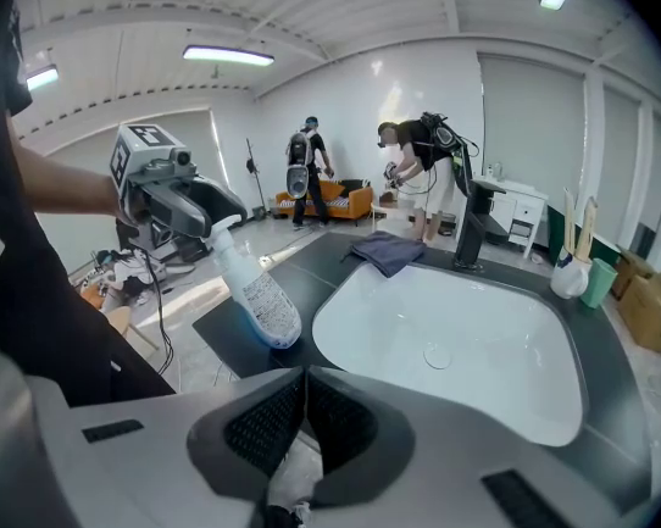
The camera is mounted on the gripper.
[request] How far does the point at 405,277 sit from the bottle near 255,290? A rough figure will do. Answer in a sentence.
[reply] The vector from the bottle near 255,290 to the point at 405,277 has a length of 31 centimeters.
[request] How much distance separates the camera from the point at 423,284? A rough figure will do. Answer in a sentence.
[reply] Judging by eye, the point at 423,284 is 37 centimeters from the camera.
[request] distance from camera to the bottle near 255,290? A rough figure will do. Answer in a sentence.
[reply] In camera coordinates, the bottle near 255,290 has a depth of 20 centimeters.
[request] Where along the depth axis is the point at 388,290, counting from the camera? A rough figure will do. Answer in a sentence.
[reply] Along the camera's viewing axis, the point at 388,290 is 37 centimeters out.
[request] How far off is the point at 225,161 from whoever took this picture? A rough figure will do. Answer in a sentence.
[reply] From the viewpoint of this photo, the point at 225,161 is 308 centimeters away.
[request] From the point at 423,284, how far is the point at 278,128? A rough figure will do. Answer in a sentence.
[reply] The estimated distance from the point at 278,128 to the point at 423,284 is 411 centimeters.
